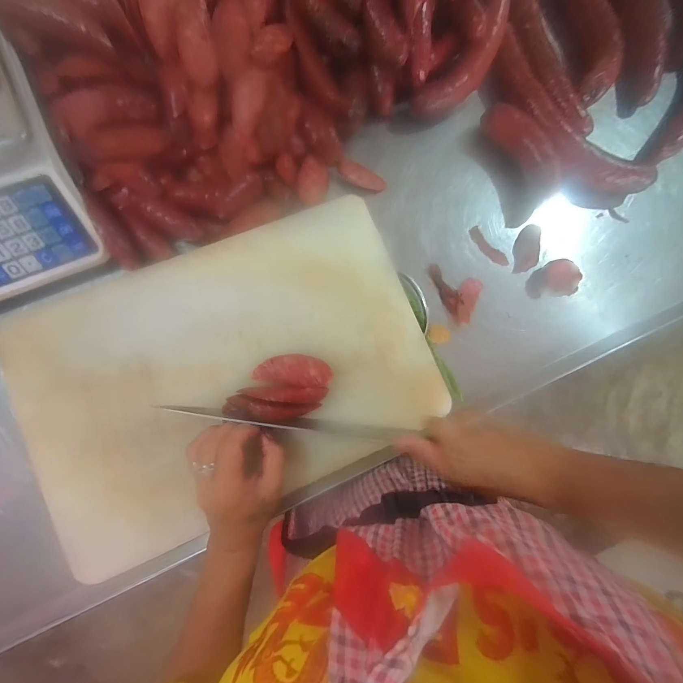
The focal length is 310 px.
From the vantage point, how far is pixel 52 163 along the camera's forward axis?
0.309 m

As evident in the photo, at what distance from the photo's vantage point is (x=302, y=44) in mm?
365

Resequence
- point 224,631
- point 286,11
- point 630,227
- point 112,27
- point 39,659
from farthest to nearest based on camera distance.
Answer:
point 39,659, point 630,227, point 286,11, point 112,27, point 224,631

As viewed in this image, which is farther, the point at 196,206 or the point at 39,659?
the point at 39,659

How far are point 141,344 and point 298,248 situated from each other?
0.206m

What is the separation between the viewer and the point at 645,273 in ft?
1.460

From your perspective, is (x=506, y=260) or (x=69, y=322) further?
(x=506, y=260)

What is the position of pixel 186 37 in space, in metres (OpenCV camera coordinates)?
(-0.154, -0.303, 0.308)

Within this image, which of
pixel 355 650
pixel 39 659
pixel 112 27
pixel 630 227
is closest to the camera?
pixel 355 650

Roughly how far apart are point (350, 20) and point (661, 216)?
1.590 feet

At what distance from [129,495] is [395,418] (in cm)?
29.4

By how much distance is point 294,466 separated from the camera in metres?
0.328

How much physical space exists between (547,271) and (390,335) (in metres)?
0.236

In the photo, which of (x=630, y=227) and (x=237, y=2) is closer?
(x=237, y=2)

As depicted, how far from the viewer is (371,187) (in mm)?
402

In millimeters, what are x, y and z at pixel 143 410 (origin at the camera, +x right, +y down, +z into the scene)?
(-215, 75, 336)

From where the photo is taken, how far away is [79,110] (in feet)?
1.019

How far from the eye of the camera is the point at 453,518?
8.17 inches

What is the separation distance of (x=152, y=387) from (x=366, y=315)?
0.820ft

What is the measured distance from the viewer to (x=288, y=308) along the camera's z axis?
357mm

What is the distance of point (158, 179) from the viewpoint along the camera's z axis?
34.9cm

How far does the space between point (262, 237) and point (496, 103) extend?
1.156 feet

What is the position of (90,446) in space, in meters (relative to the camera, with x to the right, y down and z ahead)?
(-0.265, 0.110, 0.326)
